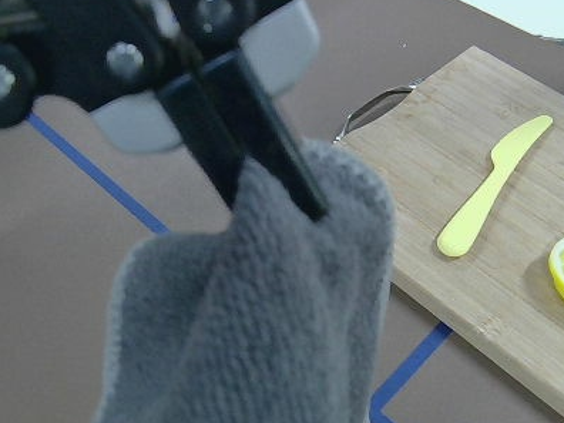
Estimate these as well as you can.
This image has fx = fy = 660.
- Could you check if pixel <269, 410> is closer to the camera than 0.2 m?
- yes
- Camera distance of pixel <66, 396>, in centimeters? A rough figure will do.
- about 40 cm
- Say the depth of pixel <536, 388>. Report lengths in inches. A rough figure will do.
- about 16 in
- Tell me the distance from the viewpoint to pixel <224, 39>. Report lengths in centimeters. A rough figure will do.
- about 11 cm
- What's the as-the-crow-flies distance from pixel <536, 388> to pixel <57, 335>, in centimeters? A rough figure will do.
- about 31 cm
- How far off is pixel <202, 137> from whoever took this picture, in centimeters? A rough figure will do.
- about 12 cm
